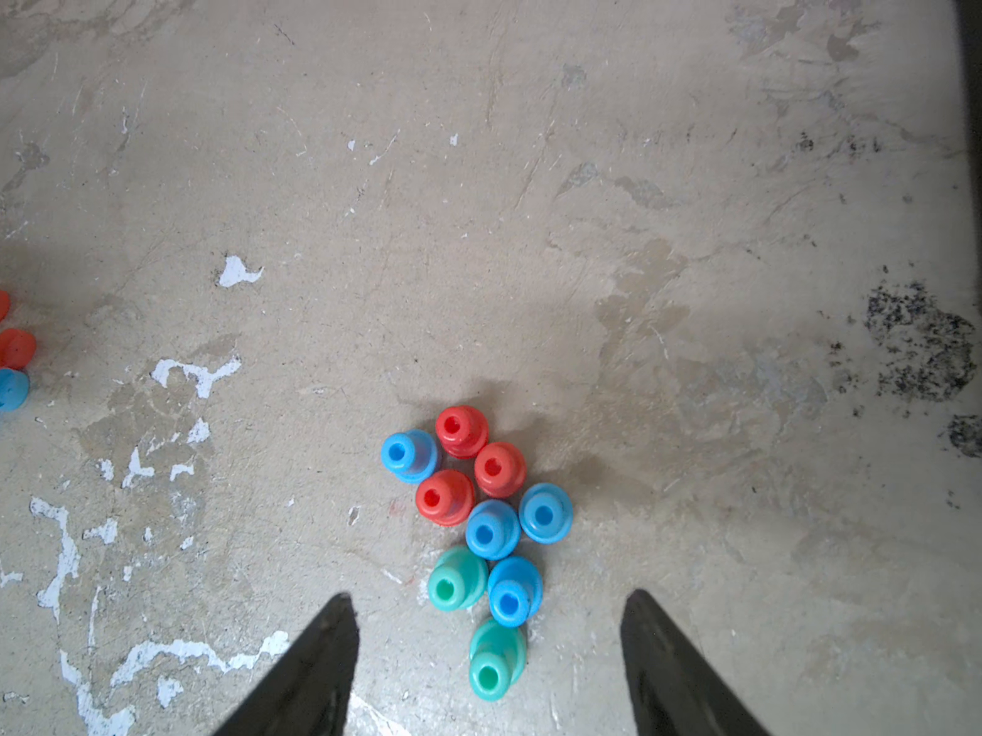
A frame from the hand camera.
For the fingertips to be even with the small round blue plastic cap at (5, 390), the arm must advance 17.7 cm.
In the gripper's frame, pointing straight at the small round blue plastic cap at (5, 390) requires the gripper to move down.
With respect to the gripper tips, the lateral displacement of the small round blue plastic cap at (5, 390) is 31.5 cm to the left.
